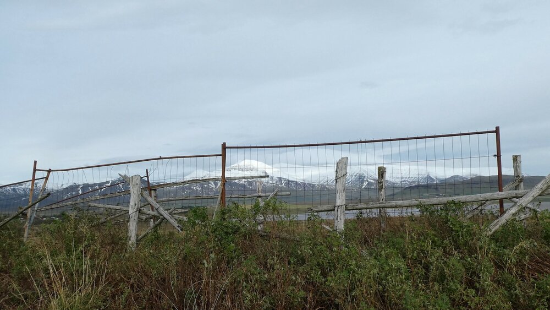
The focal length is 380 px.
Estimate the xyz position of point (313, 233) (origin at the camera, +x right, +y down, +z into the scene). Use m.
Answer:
(0.62, 1.25, 6.02)

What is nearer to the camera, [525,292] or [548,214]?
[525,292]

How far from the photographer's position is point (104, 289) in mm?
5074

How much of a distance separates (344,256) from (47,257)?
4449 millimetres

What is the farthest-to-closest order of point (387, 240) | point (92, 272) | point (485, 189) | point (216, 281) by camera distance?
point (485, 189) > point (387, 240) > point (92, 272) > point (216, 281)

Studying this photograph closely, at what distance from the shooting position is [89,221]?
773 centimetres

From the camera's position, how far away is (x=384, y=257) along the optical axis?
4.99 metres

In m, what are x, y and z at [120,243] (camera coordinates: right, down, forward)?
(-2.90, 1.65, 7.09)

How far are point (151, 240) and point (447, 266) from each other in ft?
16.7

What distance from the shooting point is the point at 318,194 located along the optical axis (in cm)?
821

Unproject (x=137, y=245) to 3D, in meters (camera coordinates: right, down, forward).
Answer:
(-2.81, 1.84, 7.72)

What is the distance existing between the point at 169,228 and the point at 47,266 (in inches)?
227

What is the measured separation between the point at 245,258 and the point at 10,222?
708 cm

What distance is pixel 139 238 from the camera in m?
7.74

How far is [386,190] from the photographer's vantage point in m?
8.59

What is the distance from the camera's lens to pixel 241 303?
14.4ft

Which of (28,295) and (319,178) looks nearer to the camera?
(28,295)

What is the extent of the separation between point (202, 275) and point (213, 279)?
0.61 ft

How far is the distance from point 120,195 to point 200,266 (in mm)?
6334

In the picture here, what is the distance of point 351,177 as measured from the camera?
834 centimetres

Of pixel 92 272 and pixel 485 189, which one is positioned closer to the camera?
pixel 92 272

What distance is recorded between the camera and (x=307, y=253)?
5.30 meters

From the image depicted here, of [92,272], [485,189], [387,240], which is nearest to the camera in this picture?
[92,272]
